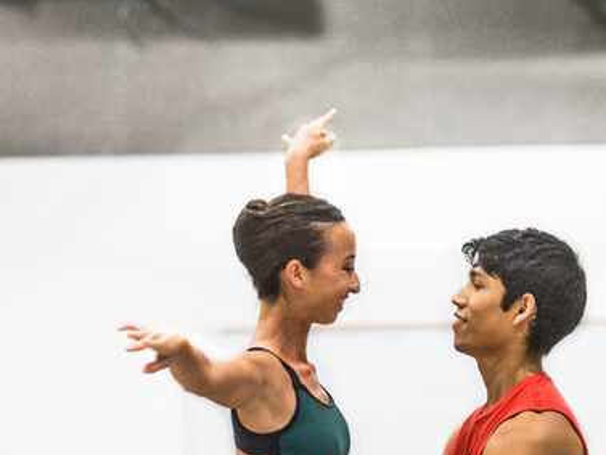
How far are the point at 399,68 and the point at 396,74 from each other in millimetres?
25

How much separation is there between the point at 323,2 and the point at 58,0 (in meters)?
0.92

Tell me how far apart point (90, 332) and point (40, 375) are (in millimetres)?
222

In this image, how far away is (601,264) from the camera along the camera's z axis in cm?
1106

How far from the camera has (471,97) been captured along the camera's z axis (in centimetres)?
1155

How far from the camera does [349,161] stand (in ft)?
36.6

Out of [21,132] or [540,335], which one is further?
[21,132]

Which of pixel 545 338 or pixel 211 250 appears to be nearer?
pixel 545 338

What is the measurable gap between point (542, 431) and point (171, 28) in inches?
239

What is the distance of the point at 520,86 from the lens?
1155 centimetres

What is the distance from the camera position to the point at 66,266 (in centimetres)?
1125

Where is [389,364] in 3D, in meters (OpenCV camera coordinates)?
(0.28, 0.44, 10.84)

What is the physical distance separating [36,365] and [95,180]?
2.11ft

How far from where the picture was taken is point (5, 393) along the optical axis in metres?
11.3

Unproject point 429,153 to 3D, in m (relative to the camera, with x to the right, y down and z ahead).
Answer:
(0.42, -0.24, 11.15)

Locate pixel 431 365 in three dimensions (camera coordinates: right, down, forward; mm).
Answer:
(411, 442, 10821)

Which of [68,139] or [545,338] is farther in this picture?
[68,139]

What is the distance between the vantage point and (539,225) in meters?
11.0

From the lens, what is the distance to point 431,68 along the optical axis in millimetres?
11571

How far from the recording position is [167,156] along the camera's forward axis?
11244mm

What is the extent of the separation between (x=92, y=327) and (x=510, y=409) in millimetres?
5433
